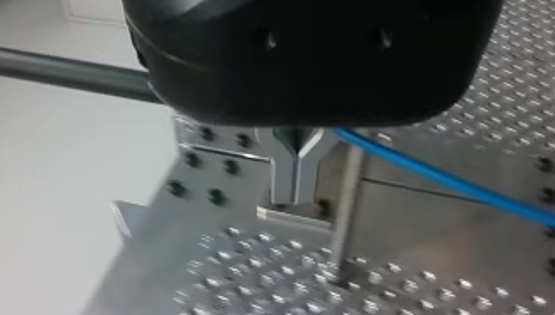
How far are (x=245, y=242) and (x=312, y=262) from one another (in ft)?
0.141

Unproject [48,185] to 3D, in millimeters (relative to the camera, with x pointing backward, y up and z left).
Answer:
(-1336, -74, 597)

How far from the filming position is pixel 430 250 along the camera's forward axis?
12.69 inches

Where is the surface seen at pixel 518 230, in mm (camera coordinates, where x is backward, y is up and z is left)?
(-335, -46, -151)

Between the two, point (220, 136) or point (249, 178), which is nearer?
point (249, 178)

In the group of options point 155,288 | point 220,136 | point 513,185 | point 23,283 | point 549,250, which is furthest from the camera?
point 23,283

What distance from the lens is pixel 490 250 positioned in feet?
1.060

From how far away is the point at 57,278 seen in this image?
3.737ft

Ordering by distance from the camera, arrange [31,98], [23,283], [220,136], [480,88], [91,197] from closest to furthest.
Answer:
[220,136] → [480,88] → [23,283] → [91,197] → [31,98]

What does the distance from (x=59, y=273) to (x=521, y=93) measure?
103.8cm

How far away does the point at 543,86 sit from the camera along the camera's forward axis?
44.4cm

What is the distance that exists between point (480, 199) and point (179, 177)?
7.97 inches

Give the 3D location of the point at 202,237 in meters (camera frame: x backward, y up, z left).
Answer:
(-0.326, -0.050, 0.047)

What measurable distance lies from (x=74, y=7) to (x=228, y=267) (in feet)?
5.708

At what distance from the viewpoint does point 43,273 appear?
114.7cm

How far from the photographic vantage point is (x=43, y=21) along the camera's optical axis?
1835mm

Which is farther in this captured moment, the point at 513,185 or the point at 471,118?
the point at 471,118

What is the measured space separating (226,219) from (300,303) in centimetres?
7.5

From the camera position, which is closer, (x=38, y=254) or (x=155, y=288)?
(x=155, y=288)

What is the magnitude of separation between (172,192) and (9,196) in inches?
44.90

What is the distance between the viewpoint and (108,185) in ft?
4.389

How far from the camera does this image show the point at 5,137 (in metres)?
1.459

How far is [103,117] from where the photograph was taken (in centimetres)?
152.4
